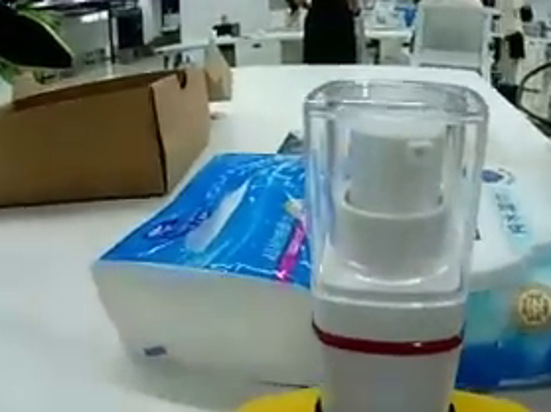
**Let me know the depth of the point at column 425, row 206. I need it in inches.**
2.3 inches.

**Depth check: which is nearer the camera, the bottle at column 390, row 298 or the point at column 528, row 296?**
The bottle at column 390, row 298.

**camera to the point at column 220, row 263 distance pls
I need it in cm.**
14.4 centimetres.

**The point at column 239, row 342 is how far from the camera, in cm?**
15.1 centimetres.

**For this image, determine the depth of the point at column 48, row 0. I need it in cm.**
505.7 centimetres.

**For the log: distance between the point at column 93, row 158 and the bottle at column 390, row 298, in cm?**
33.4 centimetres.

